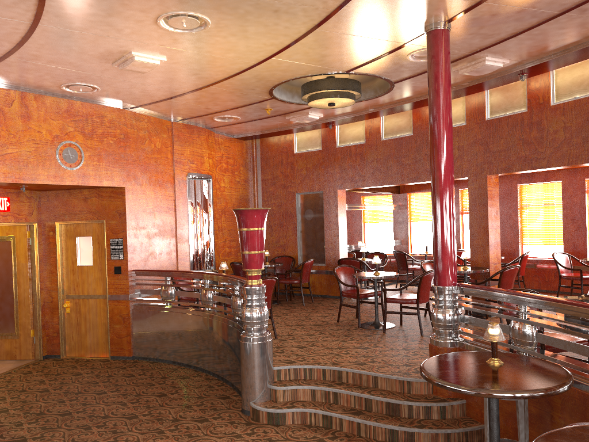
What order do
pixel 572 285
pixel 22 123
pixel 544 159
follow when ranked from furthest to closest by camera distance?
1. pixel 572 285
2. pixel 544 159
3. pixel 22 123

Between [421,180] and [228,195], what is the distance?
3627mm

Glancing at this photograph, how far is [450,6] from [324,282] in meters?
6.36

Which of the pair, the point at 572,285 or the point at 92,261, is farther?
the point at 572,285

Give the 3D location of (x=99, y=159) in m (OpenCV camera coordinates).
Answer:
(-2.64, -0.93, 6.91)

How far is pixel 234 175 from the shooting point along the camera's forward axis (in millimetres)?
9948

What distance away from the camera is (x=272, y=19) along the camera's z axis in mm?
4355

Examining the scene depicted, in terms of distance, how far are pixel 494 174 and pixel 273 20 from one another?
4328 millimetres

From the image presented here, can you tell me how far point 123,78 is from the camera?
592 centimetres

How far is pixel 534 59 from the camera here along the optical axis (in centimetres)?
573

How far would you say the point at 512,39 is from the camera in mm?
5049

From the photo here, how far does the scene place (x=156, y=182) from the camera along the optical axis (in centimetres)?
783

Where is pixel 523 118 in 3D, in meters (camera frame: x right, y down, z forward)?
(3.07, -1.46, 6.84)

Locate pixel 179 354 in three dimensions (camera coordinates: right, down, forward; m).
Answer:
(-1.55, 1.70, 6.85)

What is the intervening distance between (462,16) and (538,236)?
6461 mm

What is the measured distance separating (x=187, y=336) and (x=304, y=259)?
387 cm

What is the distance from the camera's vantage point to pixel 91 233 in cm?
741

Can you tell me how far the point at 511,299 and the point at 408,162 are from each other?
480cm

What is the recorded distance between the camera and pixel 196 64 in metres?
5.50

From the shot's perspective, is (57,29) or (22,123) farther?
(22,123)

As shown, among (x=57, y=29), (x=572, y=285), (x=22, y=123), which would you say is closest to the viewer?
(x=57, y=29)

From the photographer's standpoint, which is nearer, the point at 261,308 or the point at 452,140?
the point at 452,140

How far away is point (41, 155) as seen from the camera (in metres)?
6.29
